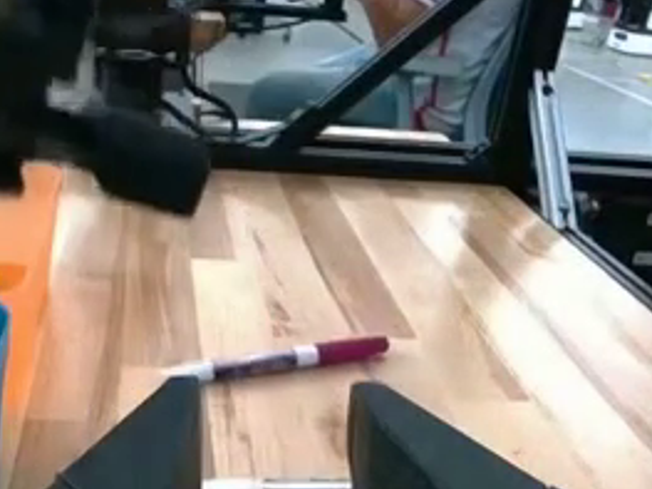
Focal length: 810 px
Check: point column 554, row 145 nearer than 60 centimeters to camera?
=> No
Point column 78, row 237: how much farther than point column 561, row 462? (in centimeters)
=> 17.1 centimeters
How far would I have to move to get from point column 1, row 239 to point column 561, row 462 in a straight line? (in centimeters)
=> 37.0 centimeters
